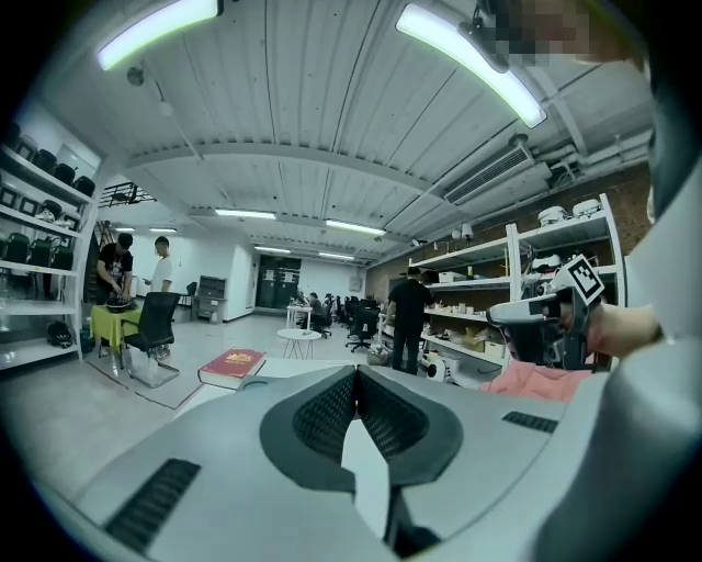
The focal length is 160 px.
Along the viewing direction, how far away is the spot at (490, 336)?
about 1669 millimeters
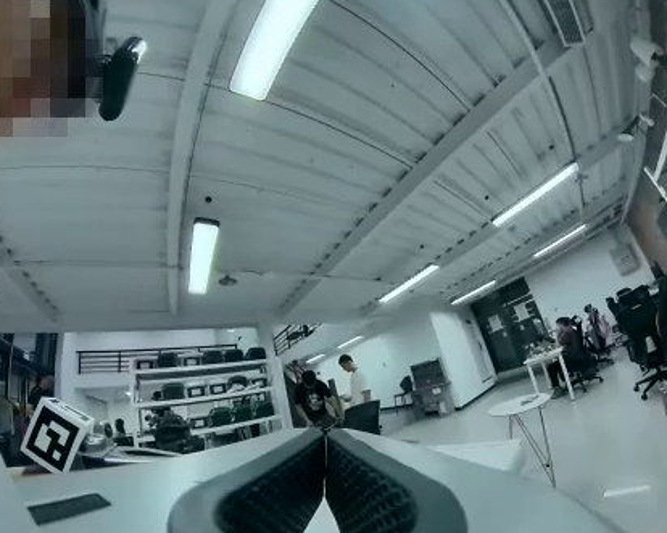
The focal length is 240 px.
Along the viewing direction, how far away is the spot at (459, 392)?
about 4580 millimeters
